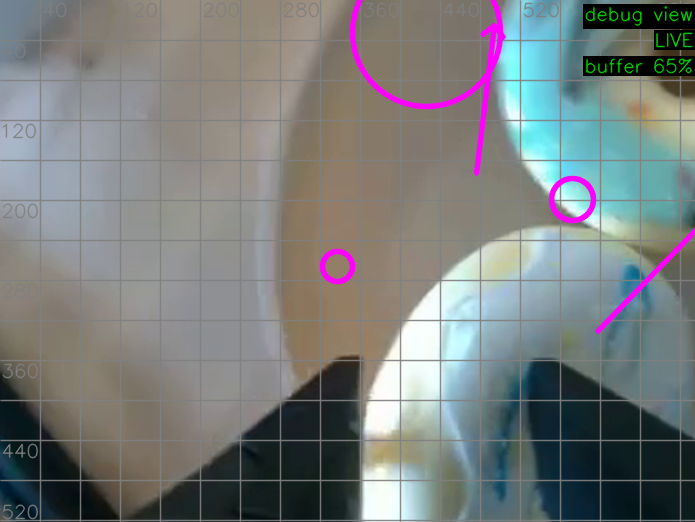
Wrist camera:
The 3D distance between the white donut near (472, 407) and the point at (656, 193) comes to 6.8 centimeters.
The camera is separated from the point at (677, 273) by 16.8 centimeters.
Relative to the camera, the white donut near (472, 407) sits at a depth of 10.5 centimeters.
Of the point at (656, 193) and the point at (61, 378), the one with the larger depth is the point at (61, 378).
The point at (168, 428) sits 24.7 centimeters from the camera.
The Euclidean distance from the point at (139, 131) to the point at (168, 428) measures 10.6 centimeters.
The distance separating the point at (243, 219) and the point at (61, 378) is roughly 10.4 centimeters.
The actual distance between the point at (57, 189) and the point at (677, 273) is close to 21.6 centimeters.
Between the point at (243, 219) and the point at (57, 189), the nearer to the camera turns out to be the point at (243, 219).
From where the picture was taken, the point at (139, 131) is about 24.3 centimeters away.
